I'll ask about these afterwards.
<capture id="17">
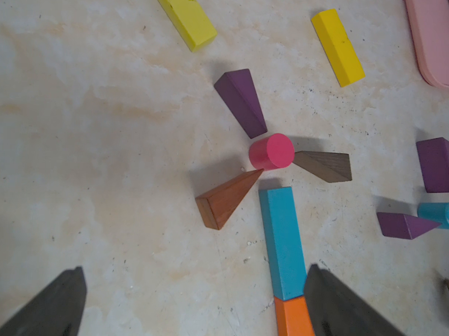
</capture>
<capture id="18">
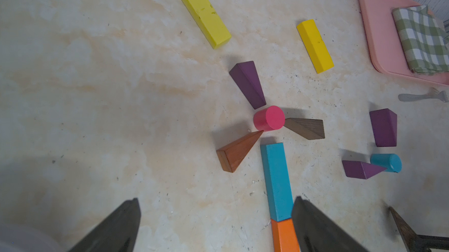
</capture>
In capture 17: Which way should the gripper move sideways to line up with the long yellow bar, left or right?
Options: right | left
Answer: right
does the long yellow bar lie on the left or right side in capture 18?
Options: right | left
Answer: right
